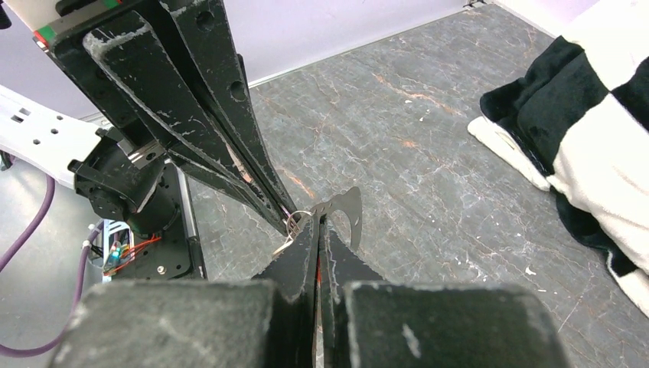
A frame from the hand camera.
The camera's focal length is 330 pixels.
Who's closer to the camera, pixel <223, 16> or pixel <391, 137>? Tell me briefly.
It's pixel <223, 16>.
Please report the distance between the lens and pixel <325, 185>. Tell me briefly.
Looks like 47.5cm.
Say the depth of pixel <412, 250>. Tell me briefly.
Roughly 40.3cm from the viewpoint.
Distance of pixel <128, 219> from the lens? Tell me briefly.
That's 40.3cm.
